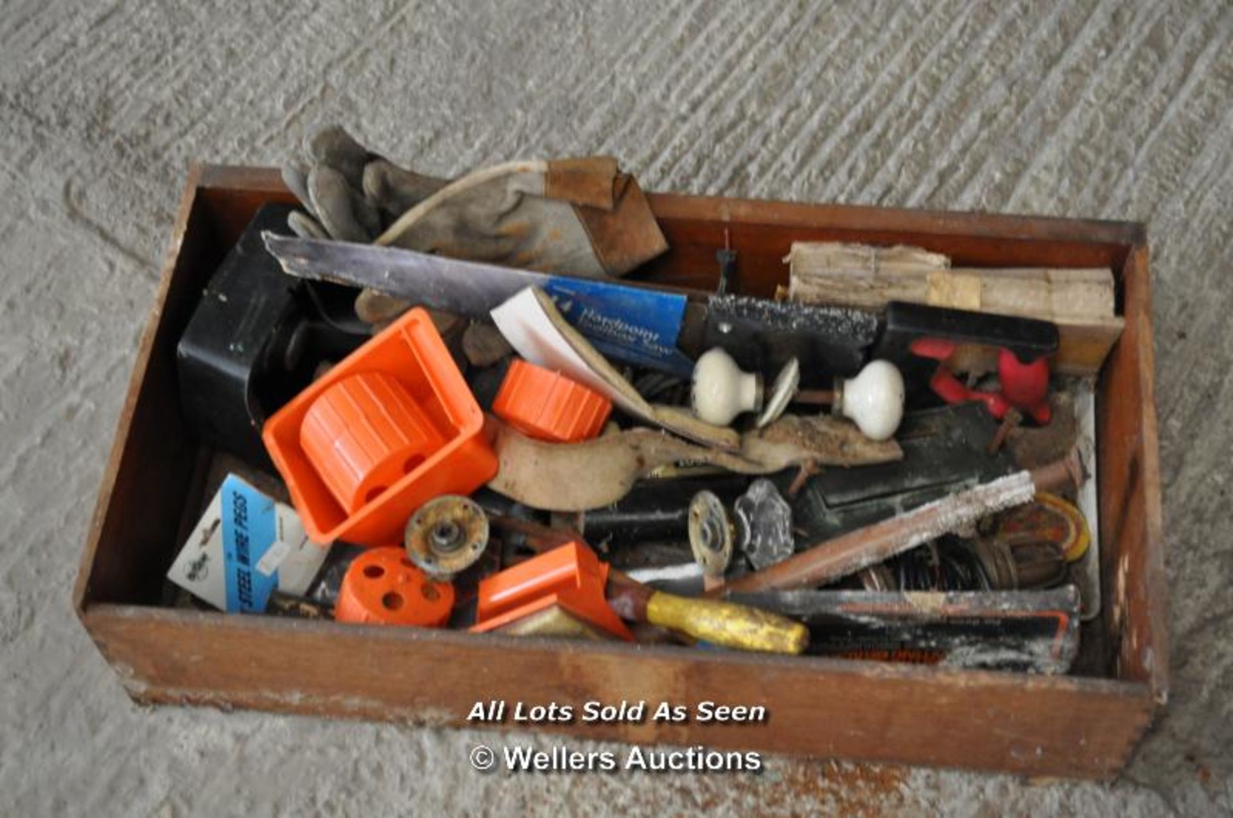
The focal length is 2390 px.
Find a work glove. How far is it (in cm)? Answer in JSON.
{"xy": [475, 211], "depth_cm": 144.0}
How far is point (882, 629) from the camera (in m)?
1.343
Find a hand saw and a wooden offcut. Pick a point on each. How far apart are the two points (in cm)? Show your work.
Hand saw: pixel (594, 307), depth: about 141.8 cm
Wooden offcut: pixel (964, 291), depth: about 141.9 cm
Offset across the image: about 22.0 cm
Depth offset = 141.9 - 141.8 = 0.1 cm
Distance = sqrt(offset across the image^2 + depth offset^2) = sqrt(22.0^2 + 0.1^2) = 22.0 cm
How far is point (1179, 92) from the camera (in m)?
1.656
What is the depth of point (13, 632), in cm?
145.2
